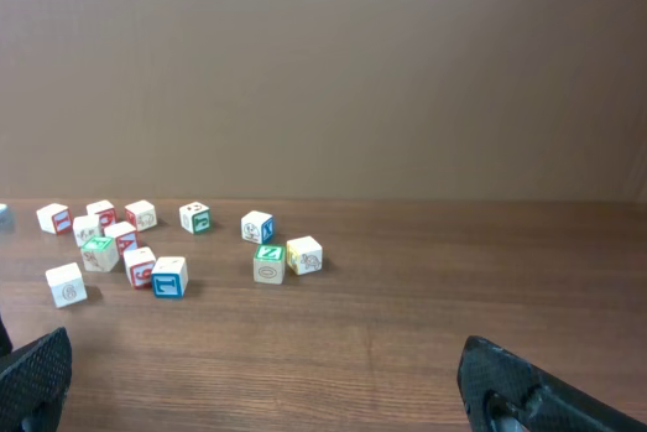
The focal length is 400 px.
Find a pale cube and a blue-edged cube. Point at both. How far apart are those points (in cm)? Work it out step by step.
Pale cube: pixel (64, 277), depth ≈ 40.1 cm
Blue-edged cube: pixel (168, 272), depth ≈ 40.9 cm
Gap across the image ≈ 10.3 cm
Depth gap = 40.9 − 40.1 = 0.8 cm
Straight-line distance = √(gap across the image² + depth gap²) = √(10.3² + 0.8²) = 10.3 cm
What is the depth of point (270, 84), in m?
0.568
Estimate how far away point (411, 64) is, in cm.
54.3
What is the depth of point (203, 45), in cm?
55.0
